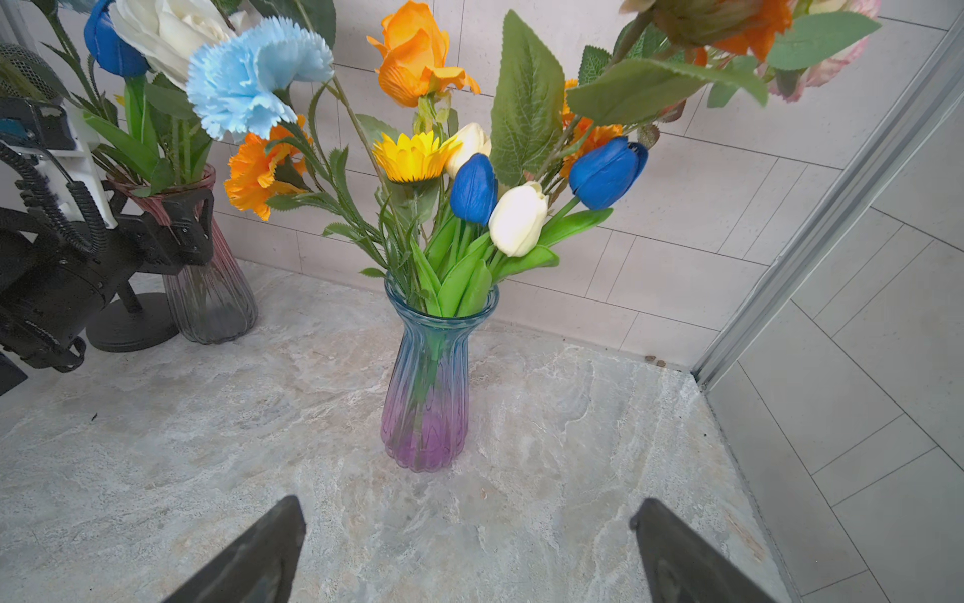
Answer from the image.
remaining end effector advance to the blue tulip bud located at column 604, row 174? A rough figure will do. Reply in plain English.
Projected onto the approach axis, the distance from the fingertips to the blue tulip bud located at column 604, row 174 comes to 0.15 metres.
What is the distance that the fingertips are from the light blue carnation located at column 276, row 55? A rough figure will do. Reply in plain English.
The straight-line distance between the gripper tips and the light blue carnation located at column 276, row 55 is 0.20 metres.
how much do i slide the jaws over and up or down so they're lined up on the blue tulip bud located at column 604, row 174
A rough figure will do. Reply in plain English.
The lateral and vertical move bringing the gripper in line with the blue tulip bud located at column 604, row 174 is 0.08 metres right and 0.07 metres up.
